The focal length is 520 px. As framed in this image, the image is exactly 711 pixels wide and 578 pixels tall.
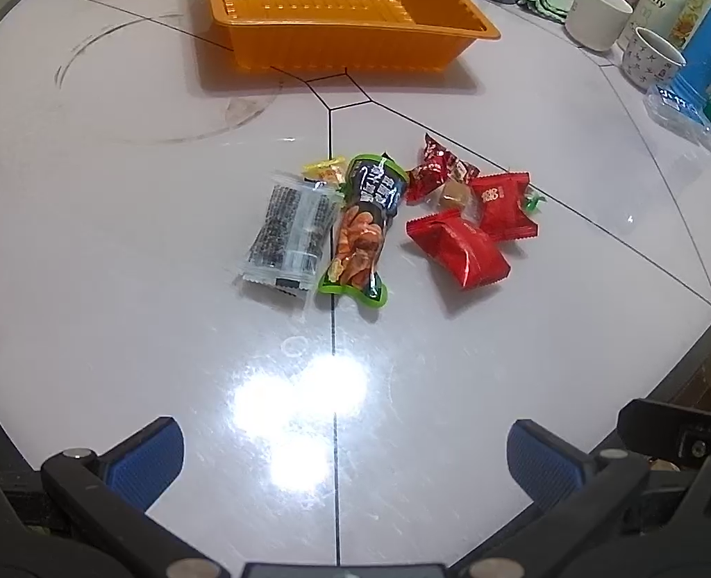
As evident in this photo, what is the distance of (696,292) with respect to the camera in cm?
42.1

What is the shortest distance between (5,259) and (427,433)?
0.300 meters

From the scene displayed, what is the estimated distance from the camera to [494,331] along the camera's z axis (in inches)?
13.61

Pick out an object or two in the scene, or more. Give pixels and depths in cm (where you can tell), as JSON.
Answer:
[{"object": "white table", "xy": [82, 206], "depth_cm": 32.8}, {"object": "empty orange tray", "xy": [339, 15]}, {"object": "green-edged packet", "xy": [363, 230], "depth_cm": 32.6}]

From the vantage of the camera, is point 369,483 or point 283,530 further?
point 369,483

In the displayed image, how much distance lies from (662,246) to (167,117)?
467 millimetres

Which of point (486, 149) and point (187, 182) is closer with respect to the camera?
point (187, 182)

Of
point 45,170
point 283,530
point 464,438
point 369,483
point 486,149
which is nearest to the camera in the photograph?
point 283,530

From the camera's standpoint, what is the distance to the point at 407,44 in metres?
0.453

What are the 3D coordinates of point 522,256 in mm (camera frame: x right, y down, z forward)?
(130, -25, 390)

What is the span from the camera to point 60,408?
10.03 inches

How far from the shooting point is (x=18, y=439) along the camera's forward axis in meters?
0.239

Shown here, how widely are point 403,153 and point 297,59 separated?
5.46 inches

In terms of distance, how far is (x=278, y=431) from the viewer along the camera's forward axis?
0.279 m

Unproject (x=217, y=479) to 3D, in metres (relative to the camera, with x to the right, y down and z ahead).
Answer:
(-0.074, 0.102, 0.258)

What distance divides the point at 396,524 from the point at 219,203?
242 millimetres

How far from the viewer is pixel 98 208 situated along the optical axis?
33.0 cm

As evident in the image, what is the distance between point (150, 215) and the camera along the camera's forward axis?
1.103ft
